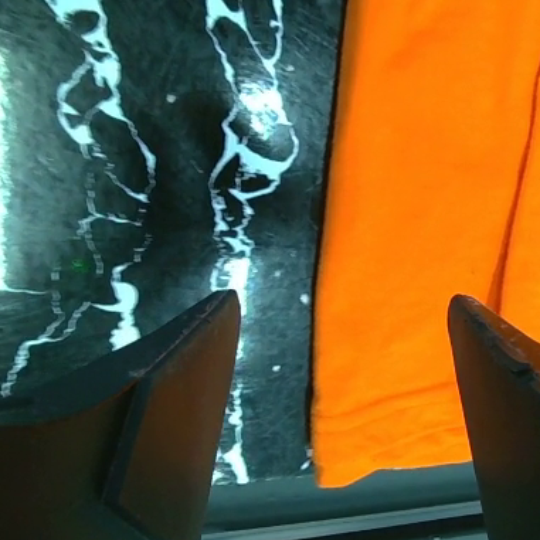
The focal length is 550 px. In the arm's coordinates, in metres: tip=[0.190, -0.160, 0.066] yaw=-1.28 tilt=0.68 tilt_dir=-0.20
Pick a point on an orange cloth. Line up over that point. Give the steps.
Orange cloth: pixel (457, 14)
Spot straight below the gripper: (288, 251)
Error right in the image ≈ 0.058 m
Error up in the image ≈ 0.083 m
Image right, in the arm's axes = (cos(yaw), sin(yaw)) = (cos(-1.28), sin(-1.28)) = (0.287, -0.958)
Image up, in the arm's axes = (-sin(yaw), cos(yaw)) = (0.958, 0.287)
Move = error right × image right + error up × image up = 0.058 × (0.287, -0.958) + 0.083 × (0.958, 0.287) = (0.096, -0.032) m
Goal = tip + move = (0.190, -0.160) + (0.096, -0.032) = (0.286, -0.192) m
Distance to move = √(0.096² + (-0.032)²) = 0.101 m
Lined up already (within 0.02 m)? 0.101 ≥ 0.02, so no
